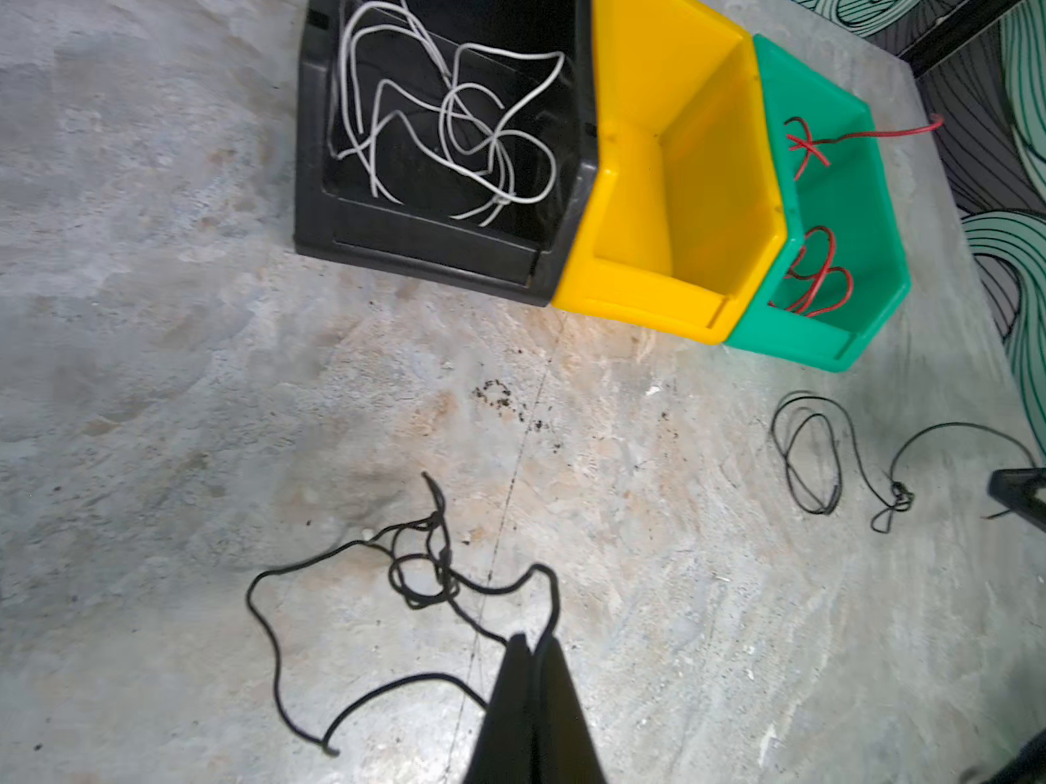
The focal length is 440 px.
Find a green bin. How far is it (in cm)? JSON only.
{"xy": [840, 195], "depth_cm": 32.8}
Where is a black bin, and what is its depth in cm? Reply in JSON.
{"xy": [507, 257], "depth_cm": 21.3}
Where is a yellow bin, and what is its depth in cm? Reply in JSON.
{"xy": [683, 228], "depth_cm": 30.5}
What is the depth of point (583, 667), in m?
0.22
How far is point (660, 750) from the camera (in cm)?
23.1
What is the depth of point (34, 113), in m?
0.18
